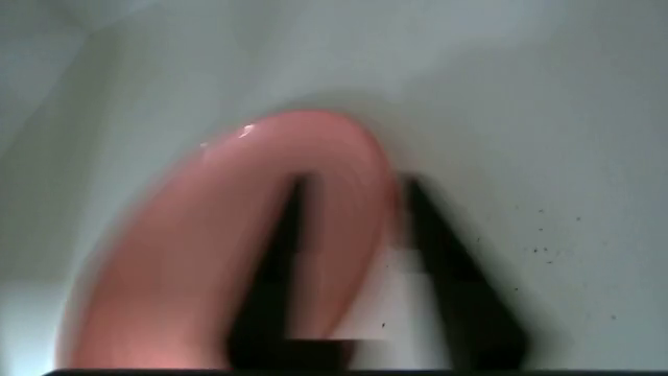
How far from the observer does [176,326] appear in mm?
168

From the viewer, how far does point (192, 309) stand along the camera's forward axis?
6.68 inches

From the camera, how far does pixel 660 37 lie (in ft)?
0.393

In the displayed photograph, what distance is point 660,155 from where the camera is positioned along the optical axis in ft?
0.360

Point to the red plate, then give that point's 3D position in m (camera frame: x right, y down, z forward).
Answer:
(198, 292), at (-0.067, 0.053, 0.172)
